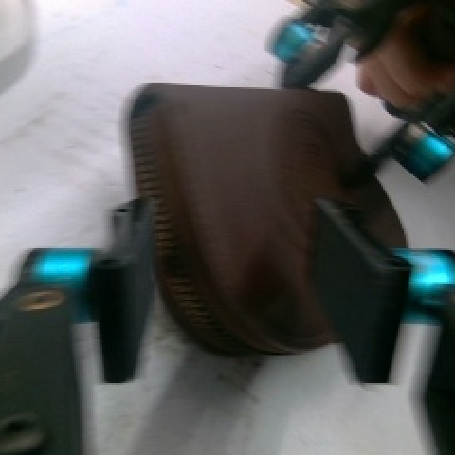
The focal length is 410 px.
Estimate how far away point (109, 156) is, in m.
0.171
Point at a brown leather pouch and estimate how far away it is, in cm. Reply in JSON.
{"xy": [243, 150], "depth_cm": 12.4}
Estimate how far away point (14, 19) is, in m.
0.194
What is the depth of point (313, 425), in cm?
12.3
